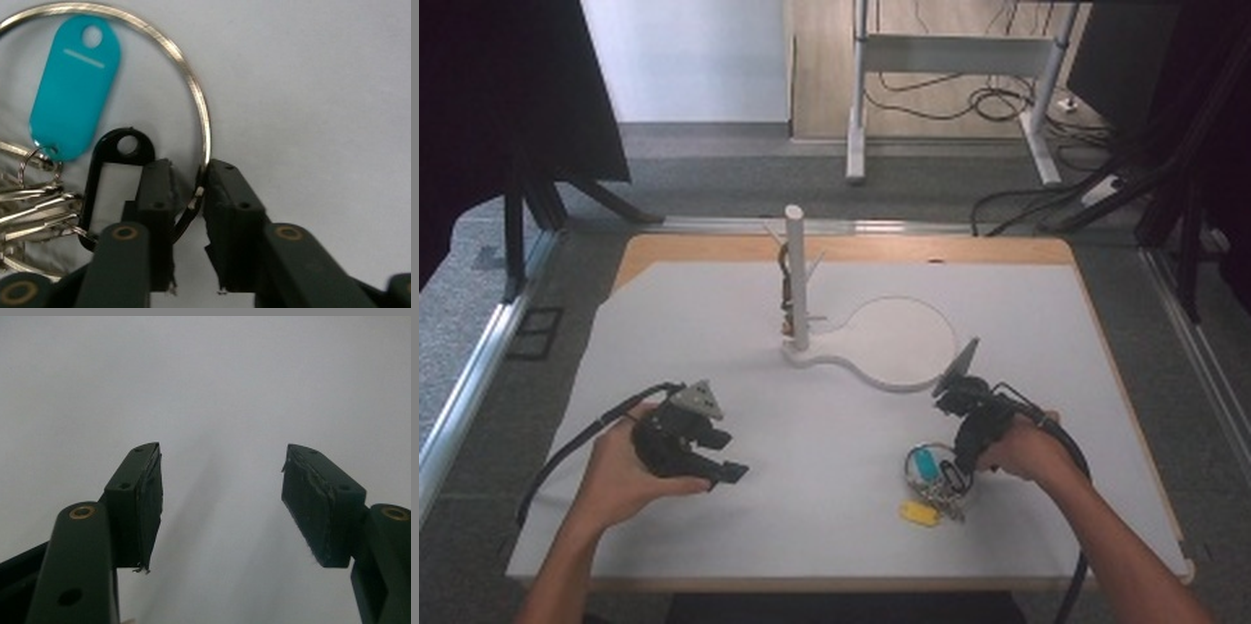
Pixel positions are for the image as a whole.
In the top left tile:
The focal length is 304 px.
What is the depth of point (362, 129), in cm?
10.0
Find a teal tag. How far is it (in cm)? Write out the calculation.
Location: (73, 87)
Edges: (42, 77), (106, 99)
Size in pixels = sqrt((106 - 42)^2 + (99 - 77)^2) = 68 px
Physical size ≈ 2.1 cm
Depth = focal length * physical size / size in pixels = 304 * 2.1 / 68 = 9.4 cm
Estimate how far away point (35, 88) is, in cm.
10.4
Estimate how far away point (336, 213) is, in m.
0.11
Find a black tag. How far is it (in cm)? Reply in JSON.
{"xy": [107, 181], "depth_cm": 10.7}
